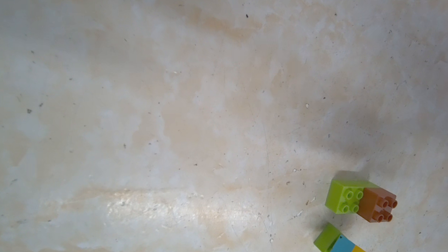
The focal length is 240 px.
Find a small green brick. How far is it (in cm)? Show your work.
Location: (326, 239)
Endpoints: (319, 250), (336, 228)
Span in the image = sqrt((336 - 319)**2 + (250 - 228)**2) = 28 px
Real span ~ 3.2 cm
Distance from the camera = focal length * real span / span in the image = 240 * 3.2 / 28 = 27.4 cm
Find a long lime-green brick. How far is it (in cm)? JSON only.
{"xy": [345, 195], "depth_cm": 26.3}
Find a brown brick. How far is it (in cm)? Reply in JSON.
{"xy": [377, 204], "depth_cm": 26.2}
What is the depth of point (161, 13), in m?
0.169
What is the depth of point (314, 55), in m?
0.225
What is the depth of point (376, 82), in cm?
26.5
